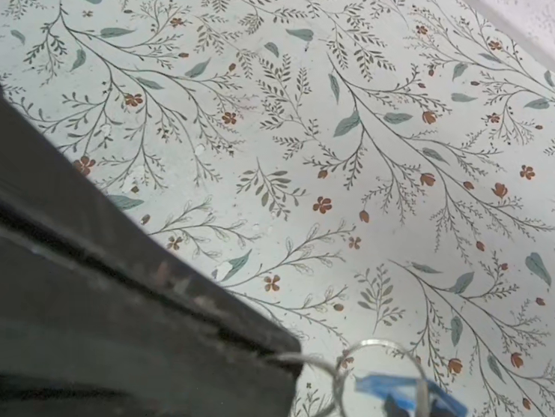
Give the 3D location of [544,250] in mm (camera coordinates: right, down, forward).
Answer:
(250, 40, 431)

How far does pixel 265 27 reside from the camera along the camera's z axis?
577 millimetres

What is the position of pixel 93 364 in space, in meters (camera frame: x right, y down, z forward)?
(-0.025, 0.021, 0.088)

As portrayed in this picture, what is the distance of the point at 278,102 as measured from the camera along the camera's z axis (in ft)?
1.74

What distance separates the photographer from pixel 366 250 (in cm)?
44.7

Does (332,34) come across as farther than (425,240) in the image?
Yes

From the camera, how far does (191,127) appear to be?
0.52 metres

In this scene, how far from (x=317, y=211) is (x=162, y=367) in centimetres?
38.3

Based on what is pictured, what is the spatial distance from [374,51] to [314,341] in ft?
1.02

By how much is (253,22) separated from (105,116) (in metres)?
0.18

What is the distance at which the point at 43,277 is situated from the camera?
0.09 meters

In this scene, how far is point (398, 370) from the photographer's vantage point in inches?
15.67

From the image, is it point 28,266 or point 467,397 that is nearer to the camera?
point 28,266

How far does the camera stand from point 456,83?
0.53 m

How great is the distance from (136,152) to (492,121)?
0.35 m

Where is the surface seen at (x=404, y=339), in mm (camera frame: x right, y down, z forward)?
(105, 99, 408)

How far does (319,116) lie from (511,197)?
0.21 metres

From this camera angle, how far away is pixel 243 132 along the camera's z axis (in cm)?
51.3

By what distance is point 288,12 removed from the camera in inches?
23.18

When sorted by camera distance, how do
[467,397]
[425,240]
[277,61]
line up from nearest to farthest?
[467,397] → [425,240] → [277,61]

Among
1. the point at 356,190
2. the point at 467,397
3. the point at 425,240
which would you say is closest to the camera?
the point at 467,397

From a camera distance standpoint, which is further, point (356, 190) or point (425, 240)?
point (356, 190)

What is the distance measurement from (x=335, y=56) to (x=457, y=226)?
0.23 meters
